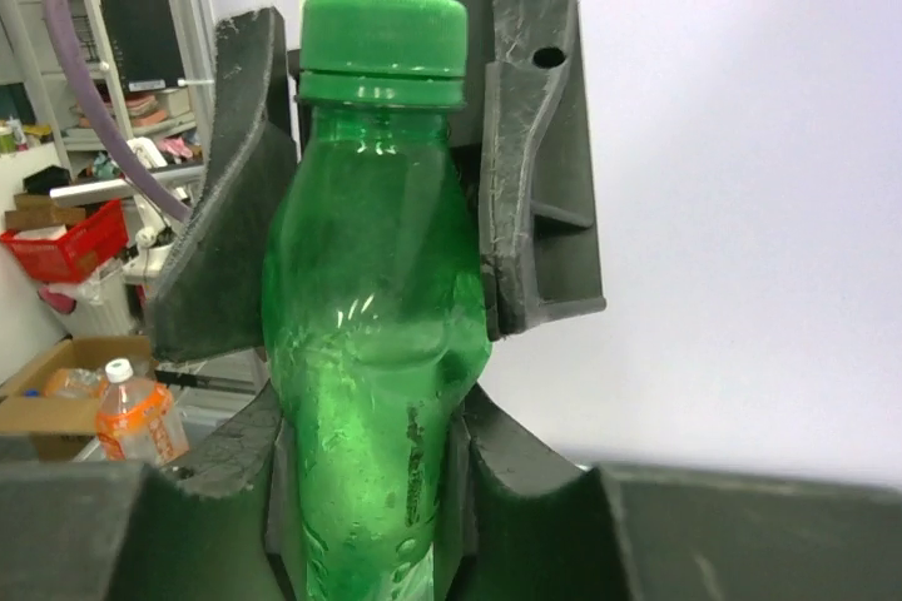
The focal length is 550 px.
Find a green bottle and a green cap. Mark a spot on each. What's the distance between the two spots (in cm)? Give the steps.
Green bottle: pixel (376, 341), depth ≈ 9.8 cm
Green cap: pixel (383, 46), depth ≈ 9.2 cm
Gap in the image plane ≈ 5.0 cm
Depth gap = 9.8 - 9.2 = 0.6 cm
Straight-line distance = √(gap in the image plane² + depth gap²) = √(5.0² + 0.6²) = 5.0 cm
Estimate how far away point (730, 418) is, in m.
0.69
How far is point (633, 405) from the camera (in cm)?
71.3
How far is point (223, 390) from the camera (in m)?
0.98
